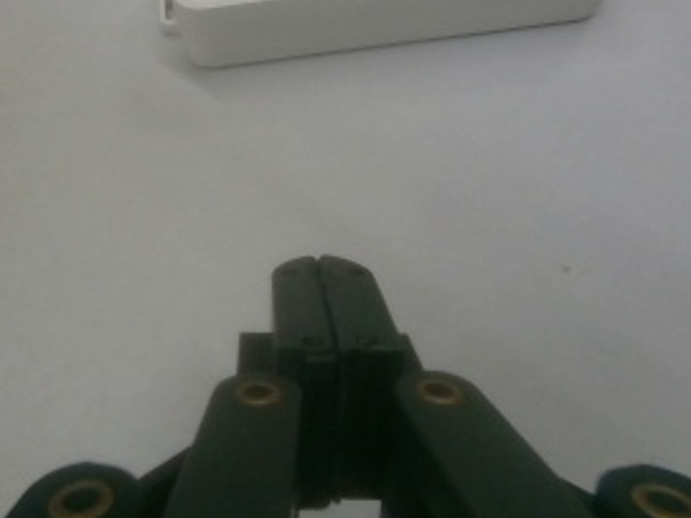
Can you measure point column 649, row 412 to point column 628, row 247? Answer in inches. Return JSON.
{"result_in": 2.0}
Which is closer to where the photo was taken from, point column 659, row 283 or point column 384, row 333? Return JSON.
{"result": "point column 384, row 333"}
Which one's further back, point column 628, row 247 or point column 649, row 412? Return JSON.
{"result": "point column 628, row 247"}
how far between point column 298, row 242 and point column 367, row 417
Answer in inches. Return JSON.
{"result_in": 4.0}
Camera-to-point column 367, row 417 range? Answer in inches. Return JSON.
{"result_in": 3.2}
I need the actual distance from point column 384, row 333 to point column 659, row 153, not the on-screen one. Answer in inches. Return JSON.
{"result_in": 6.3}
